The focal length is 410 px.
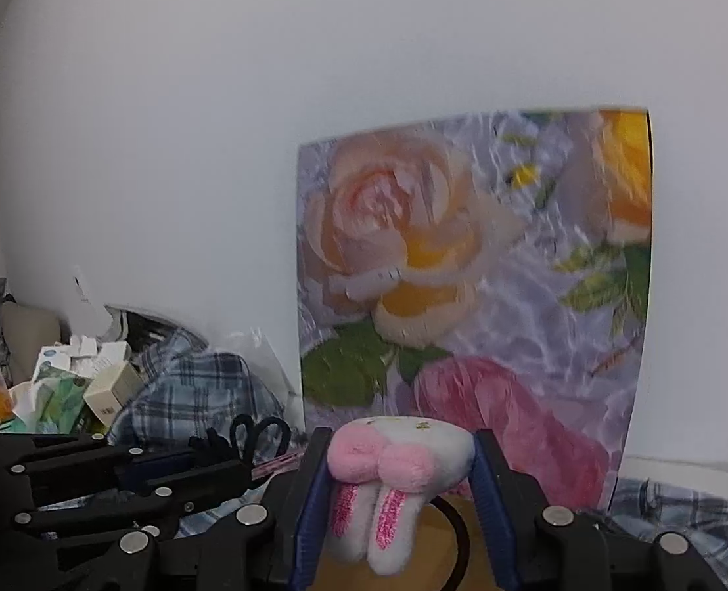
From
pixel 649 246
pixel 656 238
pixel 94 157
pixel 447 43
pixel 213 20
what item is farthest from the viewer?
pixel 94 157

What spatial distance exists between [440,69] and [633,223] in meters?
0.185

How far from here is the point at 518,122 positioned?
244 millimetres

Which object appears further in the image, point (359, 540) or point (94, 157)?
point (94, 157)

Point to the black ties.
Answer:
(252, 431)

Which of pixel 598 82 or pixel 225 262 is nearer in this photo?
pixel 598 82

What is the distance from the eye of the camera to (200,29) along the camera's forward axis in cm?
39.7

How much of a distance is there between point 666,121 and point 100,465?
390mm

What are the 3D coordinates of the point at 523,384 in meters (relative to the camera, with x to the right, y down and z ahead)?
(0.111, 0.061, 0.260)

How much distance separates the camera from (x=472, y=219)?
0.271 meters

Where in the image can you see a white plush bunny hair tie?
(393, 481)

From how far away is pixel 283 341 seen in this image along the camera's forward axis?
481mm

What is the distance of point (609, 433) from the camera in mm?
223

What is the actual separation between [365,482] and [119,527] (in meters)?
0.098

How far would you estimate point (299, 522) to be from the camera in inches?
2.88

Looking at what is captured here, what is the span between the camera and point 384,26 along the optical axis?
28.9cm

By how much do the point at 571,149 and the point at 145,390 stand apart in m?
0.449

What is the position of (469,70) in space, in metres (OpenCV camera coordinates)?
(0.076, -0.175, 0.268)

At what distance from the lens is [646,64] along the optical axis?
195 millimetres
